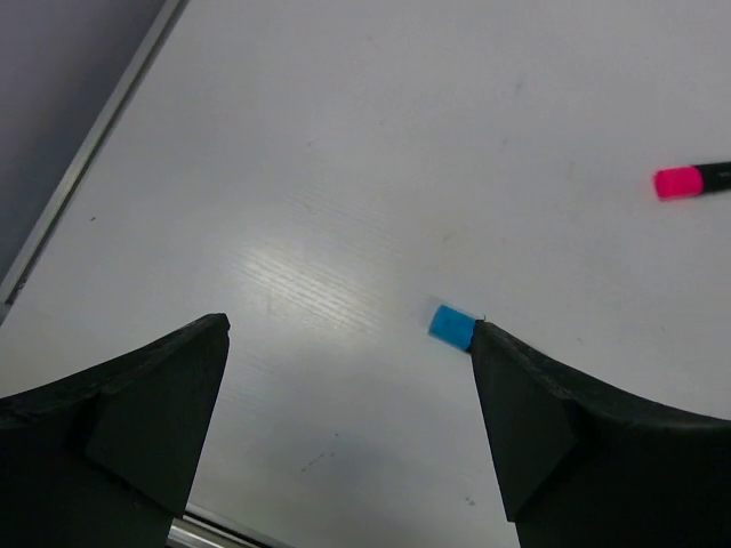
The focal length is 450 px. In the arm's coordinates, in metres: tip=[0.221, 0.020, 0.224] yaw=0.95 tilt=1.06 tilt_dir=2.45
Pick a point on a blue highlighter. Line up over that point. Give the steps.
Blue highlighter: pixel (454, 325)
Going straight down, the gripper lands at: (326, 345)
Gap right in the picture ~ 0.099 m
Gap up in the picture ~ 0.016 m
Picture right, in the arm's axes = (cos(yaw), sin(yaw)) = (cos(0.95), sin(0.95)) = (0.582, 0.813)
Picture up, in the arm's axes = (-sin(yaw), cos(yaw)) = (-0.813, 0.582)
Move = gap right * picture right + gap up * picture up = 0.099 * (0.582, 0.813) + 0.016 * (-0.813, 0.582) = (0.045, 0.090) m
Goal = tip + move = (0.221, 0.020) + (0.045, 0.090) = (0.266, 0.110) m
Distance to move = sqrt(0.045**2 + 0.090**2) = 0.101 m
Lined up before moving (within 0.02 m)? 0.101 >= 0.02, so no
